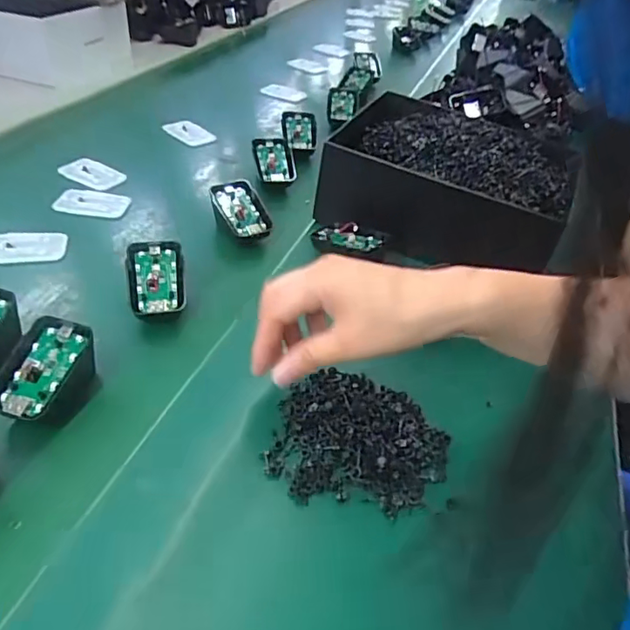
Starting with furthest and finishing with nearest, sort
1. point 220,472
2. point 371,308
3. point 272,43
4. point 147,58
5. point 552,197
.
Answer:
point 272,43, point 147,58, point 552,197, point 220,472, point 371,308

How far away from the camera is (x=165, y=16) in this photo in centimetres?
97.6

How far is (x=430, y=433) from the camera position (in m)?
0.373

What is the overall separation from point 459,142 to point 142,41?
653mm

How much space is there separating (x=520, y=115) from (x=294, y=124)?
12.58 inches

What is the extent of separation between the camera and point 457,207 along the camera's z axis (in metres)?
0.484

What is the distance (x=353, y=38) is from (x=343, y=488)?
1.160m

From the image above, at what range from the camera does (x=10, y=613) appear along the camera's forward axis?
0.935 feet

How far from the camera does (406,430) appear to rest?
367 mm

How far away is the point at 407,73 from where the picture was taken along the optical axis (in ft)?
3.931

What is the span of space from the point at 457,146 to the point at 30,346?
16.90 inches

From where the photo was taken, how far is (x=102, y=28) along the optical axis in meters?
0.797

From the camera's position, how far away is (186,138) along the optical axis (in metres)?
0.702

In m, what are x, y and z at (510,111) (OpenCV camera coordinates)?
(0.269, -0.279, 0.745)

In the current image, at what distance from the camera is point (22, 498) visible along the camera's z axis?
0.310 meters

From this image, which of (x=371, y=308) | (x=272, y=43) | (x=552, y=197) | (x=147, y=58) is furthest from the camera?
(x=272, y=43)

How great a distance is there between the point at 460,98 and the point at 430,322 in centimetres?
55.1

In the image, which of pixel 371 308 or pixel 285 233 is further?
pixel 285 233

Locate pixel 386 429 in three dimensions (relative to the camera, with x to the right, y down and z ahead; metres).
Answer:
(0.048, 0.076, 0.361)

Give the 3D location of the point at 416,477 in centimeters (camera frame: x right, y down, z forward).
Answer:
(6.5, 10.3, 34.4)

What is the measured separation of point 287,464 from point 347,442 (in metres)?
0.041

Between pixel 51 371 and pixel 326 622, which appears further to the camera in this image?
pixel 51 371

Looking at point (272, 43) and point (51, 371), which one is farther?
point (272, 43)
